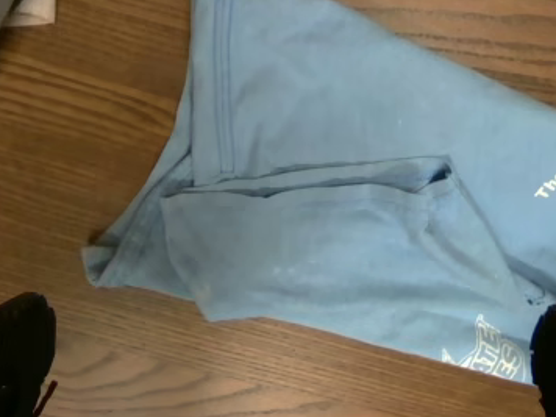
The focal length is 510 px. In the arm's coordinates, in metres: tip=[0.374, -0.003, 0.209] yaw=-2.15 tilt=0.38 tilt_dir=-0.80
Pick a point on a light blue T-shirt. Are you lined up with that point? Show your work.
Light blue T-shirt: at (380, 203)
Spot straight below the gripper: (265, 170)
Offset right in the picture ≈ 0.069 m
Offset up in the picture ≈ -0.021 m
Picture right, in the arm's axes = (cos(yaw), sin(yaw)) = (cos(-2.15), sin(-2.15)) = (-0.547, -0.837)
Picture up, in the arm's axes = (-sin(yaw), cos(yaw)) = (0.837, -0.547)
Move = offset right × picture right + offset up × picture up = 0.069 × (-0.547, -0.837) + (-0.021) × (0.837, -0.547) = (-0.055, -0.046) m
New position = tip + move = (0.374, -0.003) + (-0.055, -0.046) = (0.319, -0.049) m
Distance to move = √((-0.055)² + (-0.046)²) = 0.072 m
Lined up (within 0.02 m)? 0.072 ≥ 0.02, so no
